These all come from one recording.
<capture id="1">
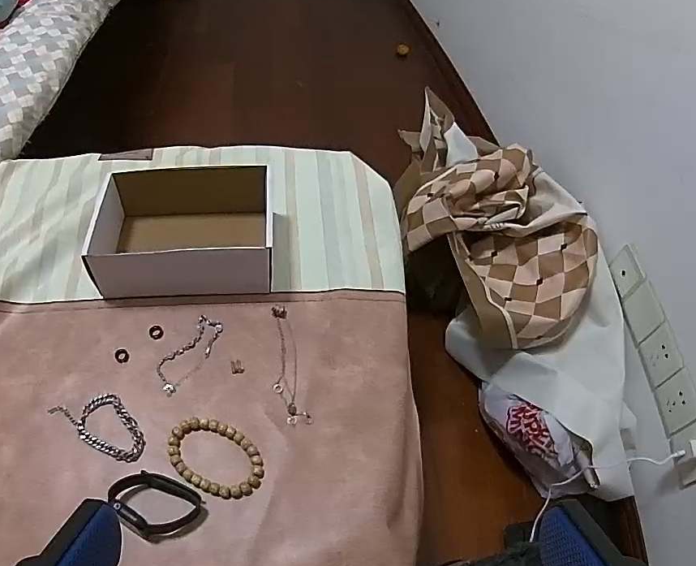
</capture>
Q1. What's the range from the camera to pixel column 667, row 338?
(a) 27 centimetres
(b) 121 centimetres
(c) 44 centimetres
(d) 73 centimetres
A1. (d) 73 centimetres

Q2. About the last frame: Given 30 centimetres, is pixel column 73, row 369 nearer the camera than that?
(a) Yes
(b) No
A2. (b) No

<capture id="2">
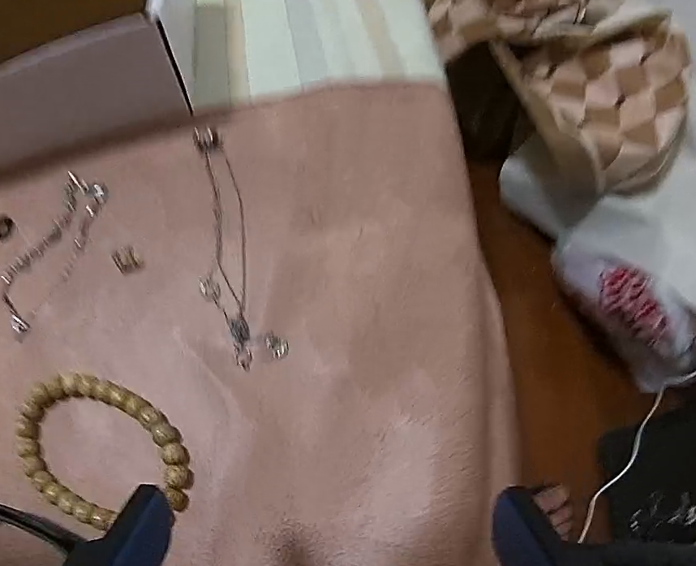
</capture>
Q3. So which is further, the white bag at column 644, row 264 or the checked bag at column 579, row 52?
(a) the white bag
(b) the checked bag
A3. (b) the checked bag

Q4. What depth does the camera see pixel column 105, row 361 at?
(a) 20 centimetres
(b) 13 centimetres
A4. (a) 20 centimetres

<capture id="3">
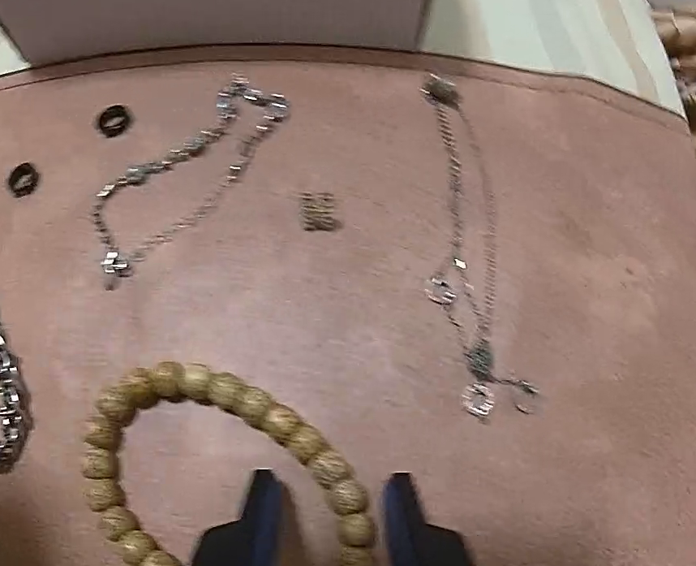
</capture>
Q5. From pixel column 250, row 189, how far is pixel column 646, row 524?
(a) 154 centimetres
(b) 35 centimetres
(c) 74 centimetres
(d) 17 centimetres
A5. (d) 17 centimetres

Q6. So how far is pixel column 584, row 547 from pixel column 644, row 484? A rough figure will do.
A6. 3 centimetres

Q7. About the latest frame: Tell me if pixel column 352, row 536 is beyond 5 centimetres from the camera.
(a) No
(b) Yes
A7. (b) Yes

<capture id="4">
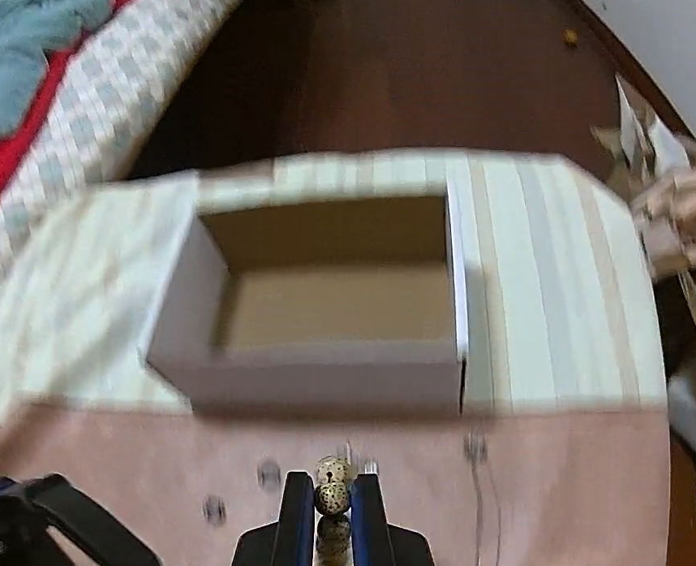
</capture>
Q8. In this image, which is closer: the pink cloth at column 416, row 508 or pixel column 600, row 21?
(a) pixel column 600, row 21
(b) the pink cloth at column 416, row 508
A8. (b) the pink cloth at column 416, row 508

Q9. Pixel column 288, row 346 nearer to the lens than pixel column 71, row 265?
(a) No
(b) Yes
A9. (b) Yes

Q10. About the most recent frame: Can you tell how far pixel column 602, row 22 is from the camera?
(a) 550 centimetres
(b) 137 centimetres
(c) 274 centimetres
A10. (b) 137 centimetres

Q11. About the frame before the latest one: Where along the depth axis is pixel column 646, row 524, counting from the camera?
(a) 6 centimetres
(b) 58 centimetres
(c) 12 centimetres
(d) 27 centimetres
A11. (c) 12 centimetres

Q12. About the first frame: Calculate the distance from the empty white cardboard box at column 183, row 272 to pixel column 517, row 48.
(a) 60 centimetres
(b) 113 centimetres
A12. (b) 113 centimetres

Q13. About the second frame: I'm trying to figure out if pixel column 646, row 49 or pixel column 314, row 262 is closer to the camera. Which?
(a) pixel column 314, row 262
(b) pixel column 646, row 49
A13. (a) pixel column 314, row 262

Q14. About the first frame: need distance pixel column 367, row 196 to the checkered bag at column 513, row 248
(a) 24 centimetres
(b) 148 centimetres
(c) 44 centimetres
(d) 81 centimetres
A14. (c) 44 centimetres

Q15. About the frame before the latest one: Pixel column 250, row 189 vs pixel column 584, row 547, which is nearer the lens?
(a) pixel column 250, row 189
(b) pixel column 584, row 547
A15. (b) pixel column 584, row 547

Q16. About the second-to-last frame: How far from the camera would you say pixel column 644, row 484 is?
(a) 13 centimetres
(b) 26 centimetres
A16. (a) 13 centimetres

